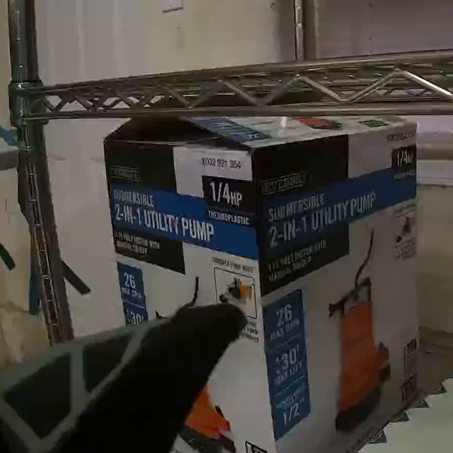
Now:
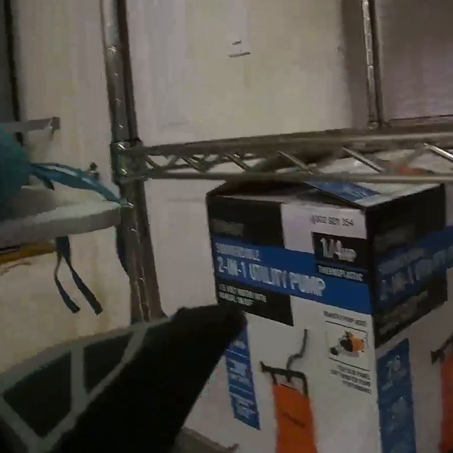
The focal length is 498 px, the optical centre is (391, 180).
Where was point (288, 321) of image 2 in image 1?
[181, 269]
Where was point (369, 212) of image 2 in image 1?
[256, 153]
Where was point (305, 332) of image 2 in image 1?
[197, 280]
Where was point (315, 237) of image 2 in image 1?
[205, 180]
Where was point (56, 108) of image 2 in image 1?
out of view
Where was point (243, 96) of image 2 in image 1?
[175, 54]
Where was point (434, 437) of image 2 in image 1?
[331, 392]
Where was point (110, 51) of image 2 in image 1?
out of view
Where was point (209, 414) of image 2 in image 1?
hidden
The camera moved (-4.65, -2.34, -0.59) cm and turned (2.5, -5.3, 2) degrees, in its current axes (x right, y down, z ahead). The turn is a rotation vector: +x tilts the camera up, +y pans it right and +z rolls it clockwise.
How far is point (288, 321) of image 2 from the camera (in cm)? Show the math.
In image 1: (181, 269)
Lens distortion: too large to triangulate
Estimated depth ≈ 42.7 cm
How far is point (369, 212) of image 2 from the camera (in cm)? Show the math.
In image 1: (256, 153)
Lens distortion: small
With the camera's turn undone = (256, 153) rotated by (-2.5, 5.3, -2) degrees = (304, 179)
Shift in x = 304 - 369 = -65 px
Pixels from centre = 304 - 391 = -87 px
Depth = (focal length * move right - pixels from centre * move ahead) / shift = (498 * (-4.65) - (-87) * (-0.59)) / (-65) = (-2315.7 - 51.33) / (-65) = -2367.03 / (-65) = 36.4 cm
